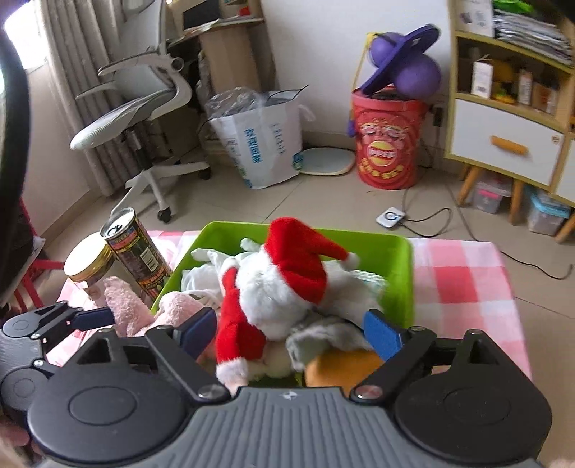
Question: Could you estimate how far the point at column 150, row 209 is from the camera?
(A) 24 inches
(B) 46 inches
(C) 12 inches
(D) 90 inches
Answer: B

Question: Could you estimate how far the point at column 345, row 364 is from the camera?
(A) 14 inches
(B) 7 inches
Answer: B

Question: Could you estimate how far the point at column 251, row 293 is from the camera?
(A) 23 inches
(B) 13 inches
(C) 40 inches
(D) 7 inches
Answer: D

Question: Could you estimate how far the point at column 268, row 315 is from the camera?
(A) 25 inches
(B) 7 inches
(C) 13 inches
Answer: B

